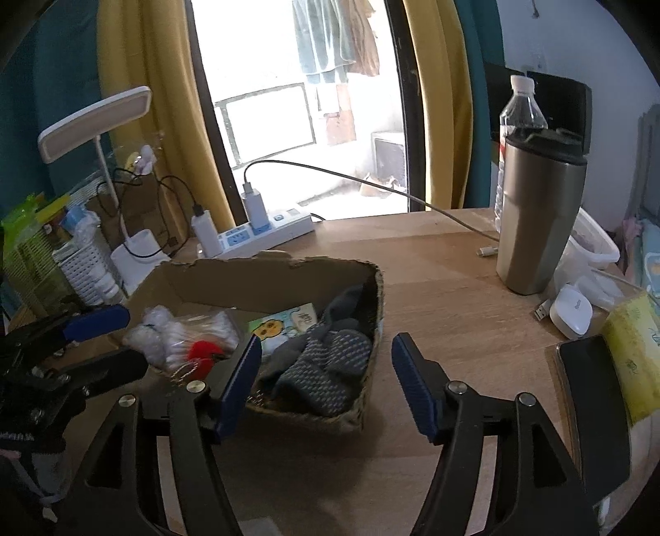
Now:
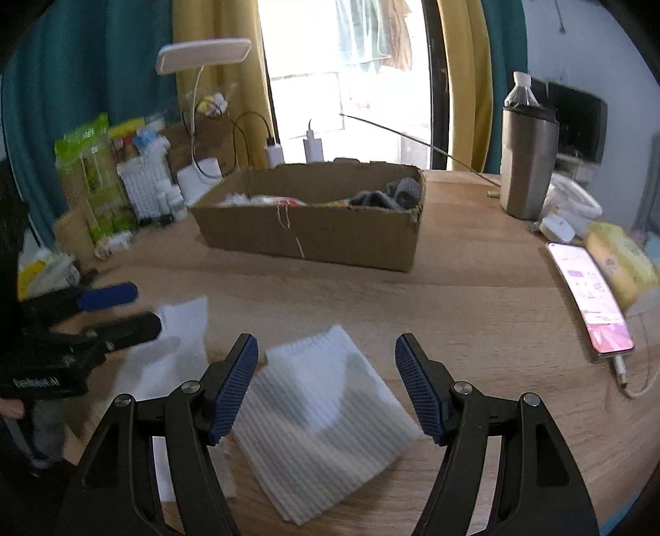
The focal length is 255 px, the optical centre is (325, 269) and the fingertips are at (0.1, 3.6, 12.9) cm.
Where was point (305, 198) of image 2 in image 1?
[239, 309]
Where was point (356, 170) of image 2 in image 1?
[290, 271]
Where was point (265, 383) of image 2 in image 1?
out of view
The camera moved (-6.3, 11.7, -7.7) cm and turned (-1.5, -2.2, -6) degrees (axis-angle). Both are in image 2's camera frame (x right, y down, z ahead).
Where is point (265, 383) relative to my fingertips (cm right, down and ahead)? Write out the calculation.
In image 1: out of view, so can't triangulate
Depth by eye ≈ 15.5 cm
Right of the camera ≈ -4.0 cm
Down from the camera ≈ 7.6 cm
Offset = (right, down, depth) - fingertips = (-4.0, 7.6, 15.5) - (0.1, 3.6, 12.9) = (-4.1, 4.0, 2.6) cm
Would the fingertips close on that exact spot? no
